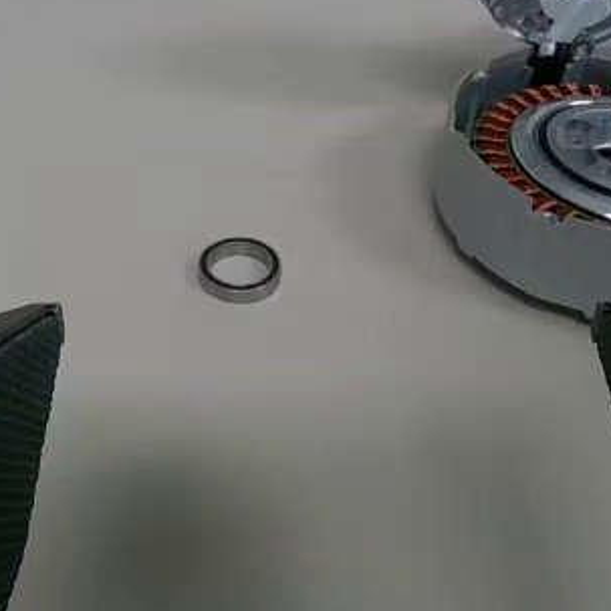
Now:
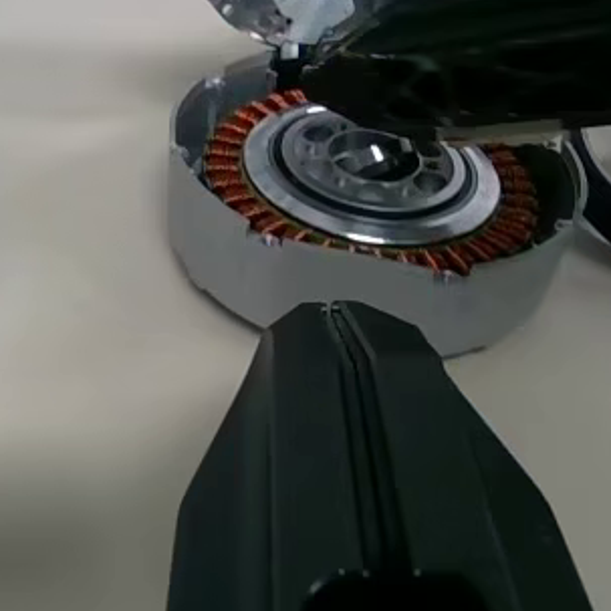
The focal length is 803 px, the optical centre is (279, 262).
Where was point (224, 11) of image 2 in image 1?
[496, 11]
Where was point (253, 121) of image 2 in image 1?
[514, 112]
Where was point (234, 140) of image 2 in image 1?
[500, 127]
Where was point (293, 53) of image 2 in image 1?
[550, 50]
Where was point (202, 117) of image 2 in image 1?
[467, 107]
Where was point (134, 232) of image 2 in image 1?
[399, 206]
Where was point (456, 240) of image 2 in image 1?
out of view
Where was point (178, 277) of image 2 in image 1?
[441, 247]
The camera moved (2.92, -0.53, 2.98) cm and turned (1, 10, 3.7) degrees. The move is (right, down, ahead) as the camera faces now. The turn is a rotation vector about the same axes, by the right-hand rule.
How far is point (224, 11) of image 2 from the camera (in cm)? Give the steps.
Same point in image 1: (496, 11)
Lens distortion: small
With the camera's turn undone = (496, 11) rotated by (-1, -10, -3.7) degrees = (335, 25)
Disparity in x = 335 − 224 = 111 px
Pixels from centre = 335 − 279 = 56 px
Depth = (focal length × move right − pixels from centre × move ahead) ÷ disparity = (803 × 2.92 − 56 × 2.98) ÷ 111 = (2344.76 − 166.88) ÷ 111 = 2177.88 ÷ 111 = 19.6 cm
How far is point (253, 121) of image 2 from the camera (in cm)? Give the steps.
Same point in image 1: (514, 112)
Lens distortion: small
With the camera's turn undone = (514, 112) rotated by (-1, -10, -3.7) degrees = (358, 121)
Disparity in x = 358 − 253 = 105 px
Pixels from centre = 358 − 279 = 79 px
Depth = (focal length × move right − pixels from centre × move ahead) ÷ disparity = (803 × 2.92 − 79 × 2.98) ÷ 105 = (2344.76 − 235.42) ÷ 105 = 2109.34 ÷ 105 = 20.1 cm
